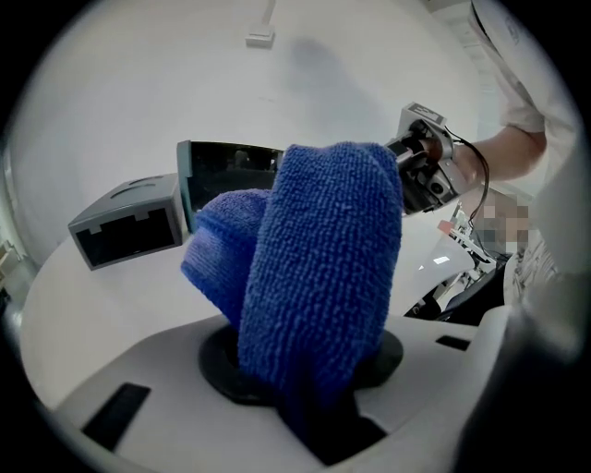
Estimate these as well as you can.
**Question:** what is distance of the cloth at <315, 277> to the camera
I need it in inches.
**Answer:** 1.9 in.

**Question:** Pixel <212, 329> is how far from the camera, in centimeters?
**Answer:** 6.2 cm.

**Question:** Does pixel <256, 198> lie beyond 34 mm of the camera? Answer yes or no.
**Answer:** Yes.

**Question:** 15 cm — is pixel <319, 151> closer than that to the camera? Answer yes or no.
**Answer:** Yes.

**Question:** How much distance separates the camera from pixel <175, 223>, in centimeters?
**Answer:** 13.8 cm.

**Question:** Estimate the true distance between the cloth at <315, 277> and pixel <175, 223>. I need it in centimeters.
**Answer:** 18.1 cm.

